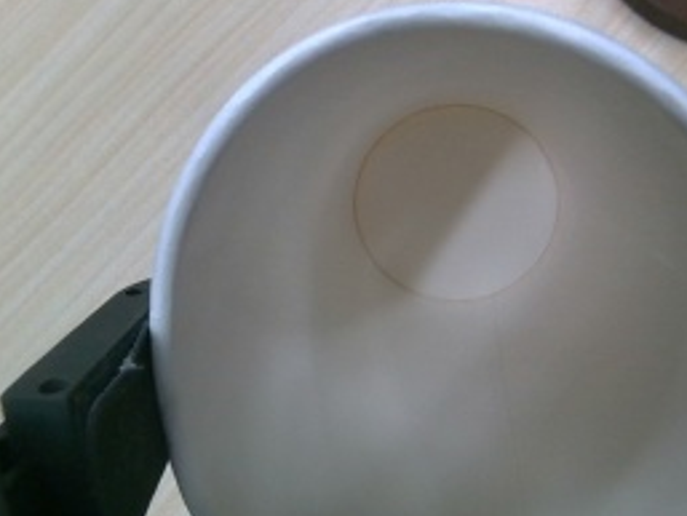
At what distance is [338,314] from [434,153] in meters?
0.055

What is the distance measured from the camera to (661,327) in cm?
8.6

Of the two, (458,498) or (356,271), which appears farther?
(356,271)

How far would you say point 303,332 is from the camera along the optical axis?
116 millimetres

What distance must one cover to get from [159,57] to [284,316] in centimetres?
16.1

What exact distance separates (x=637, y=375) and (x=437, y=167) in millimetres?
86

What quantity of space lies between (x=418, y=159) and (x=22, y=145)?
6.51 inches

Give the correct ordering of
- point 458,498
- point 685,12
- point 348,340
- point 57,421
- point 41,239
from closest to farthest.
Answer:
point 57,421 < point 458,498 < point 348,340 < point 685,12 < point 41,239

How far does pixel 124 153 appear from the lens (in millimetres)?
229

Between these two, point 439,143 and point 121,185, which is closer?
point 439,143

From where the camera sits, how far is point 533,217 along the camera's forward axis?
15.4cm

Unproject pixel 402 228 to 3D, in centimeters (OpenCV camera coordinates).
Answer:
(1.7, -0.8, 16.8)

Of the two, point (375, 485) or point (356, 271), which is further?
point (356, 271)

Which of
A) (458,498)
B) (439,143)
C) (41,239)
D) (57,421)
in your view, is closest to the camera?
(57,421)

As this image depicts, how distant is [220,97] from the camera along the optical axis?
0.741ft

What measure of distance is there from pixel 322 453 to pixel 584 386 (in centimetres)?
4.7

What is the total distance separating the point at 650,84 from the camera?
0.061 meters

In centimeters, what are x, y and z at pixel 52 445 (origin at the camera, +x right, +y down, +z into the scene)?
(-3.1, 2.0, 6.4)

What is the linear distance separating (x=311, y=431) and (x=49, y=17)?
0.705 feet

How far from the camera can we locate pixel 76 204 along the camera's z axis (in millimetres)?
230

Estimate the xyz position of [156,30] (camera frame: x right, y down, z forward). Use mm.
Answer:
(-73, -89, 230)

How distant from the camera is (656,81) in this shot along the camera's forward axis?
0.061 meters

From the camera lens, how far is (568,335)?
0.368ft
